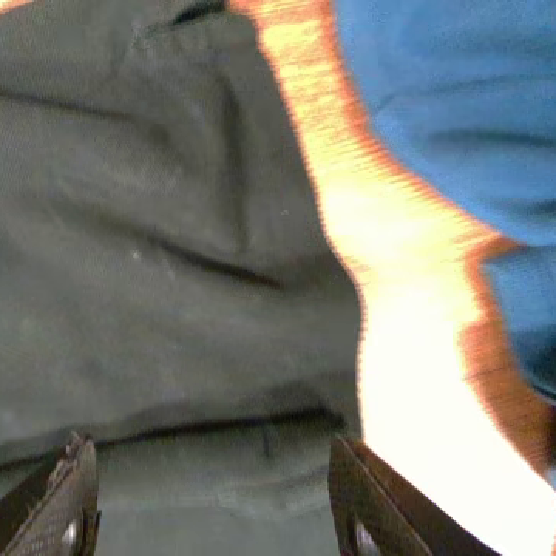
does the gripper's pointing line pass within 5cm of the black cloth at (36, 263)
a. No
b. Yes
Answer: a
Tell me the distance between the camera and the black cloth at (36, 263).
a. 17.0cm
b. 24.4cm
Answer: a
